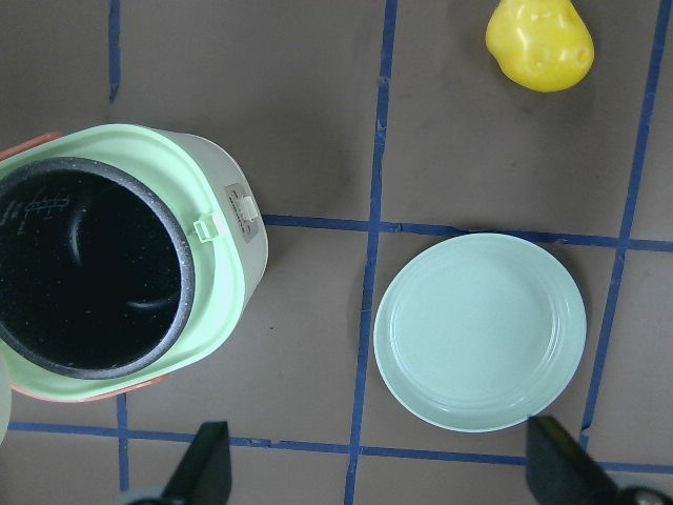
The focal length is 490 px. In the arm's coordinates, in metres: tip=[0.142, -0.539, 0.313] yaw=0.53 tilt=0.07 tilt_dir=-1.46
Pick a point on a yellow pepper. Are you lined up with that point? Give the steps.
Yellow pepper: at (538, 39)
Going straight down, the gripper lands at: (360, 261)
Gap right in the picture: about 0.143 m
Gap up in the picture: about 0.189 m
Picture right, in the arm's axes = (cos(yaw), sin(yaw)) = (cos(0.53), sin(0.53)) = (0.863, 0.506)
Picture up, in the arm's axes = (-sin(yaw), cos(yaw)) = (-0.506, 0.863)
Move = gap right * picture right + gap up * picture up = 0.143 * (0.863, 0.506) + 0.189 * (-0.506, 0.863) = (0.028, 0.235) m
New position = tip + move = (0.142, -0.539) + (0.028, 0.235) = (0.170, -0.304) m
Length of the move = sqrt(0.028^2 + 0.235^2) = 0.237 m
Lined up (within 0.02 m)? 0.237 >= 0.02, so no
